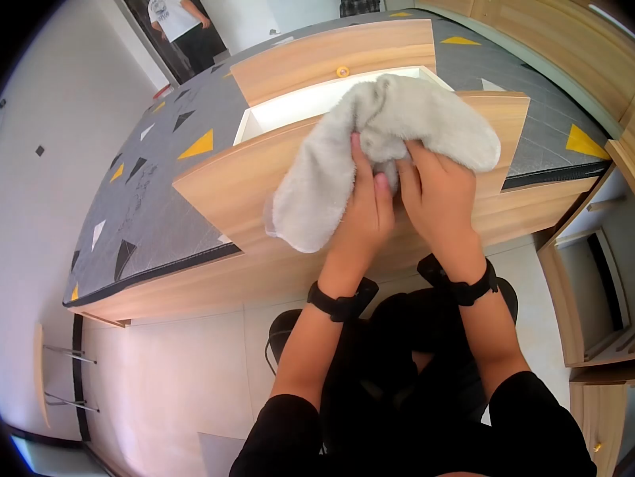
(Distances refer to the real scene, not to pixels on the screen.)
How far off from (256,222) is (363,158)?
160 millimetres

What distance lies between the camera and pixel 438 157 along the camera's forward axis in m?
0.18

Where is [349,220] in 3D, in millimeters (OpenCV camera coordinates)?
(33, -18, 250)

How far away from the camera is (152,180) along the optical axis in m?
0.61

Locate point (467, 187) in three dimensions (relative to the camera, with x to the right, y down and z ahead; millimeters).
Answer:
(129, -47, 182)

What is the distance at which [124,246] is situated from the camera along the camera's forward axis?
0.50 metres

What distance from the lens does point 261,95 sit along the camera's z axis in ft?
1.40

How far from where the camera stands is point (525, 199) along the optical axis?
0.32 metres

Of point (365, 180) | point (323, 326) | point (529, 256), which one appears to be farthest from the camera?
point (529, 256)

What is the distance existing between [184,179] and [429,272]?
0.31 metres

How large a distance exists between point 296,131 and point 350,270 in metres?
0.17

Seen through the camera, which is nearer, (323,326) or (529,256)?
(323,326)

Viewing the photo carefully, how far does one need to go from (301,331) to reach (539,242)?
0.79 meters

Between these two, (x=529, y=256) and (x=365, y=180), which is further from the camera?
(x=529, y=256)

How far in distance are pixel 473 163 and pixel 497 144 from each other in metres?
0.04

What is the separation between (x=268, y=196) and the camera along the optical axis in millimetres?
262

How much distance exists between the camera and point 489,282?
0.21m

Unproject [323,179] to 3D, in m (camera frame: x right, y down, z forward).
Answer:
(0.005, -0.054, 0.220)

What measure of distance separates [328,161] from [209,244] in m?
0.28

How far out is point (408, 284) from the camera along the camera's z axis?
0.59 metres

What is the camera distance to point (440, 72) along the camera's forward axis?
490 mm

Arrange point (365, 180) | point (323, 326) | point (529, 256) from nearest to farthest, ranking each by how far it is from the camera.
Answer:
point (365, 180)
point (323, 326)
point (529, 256)
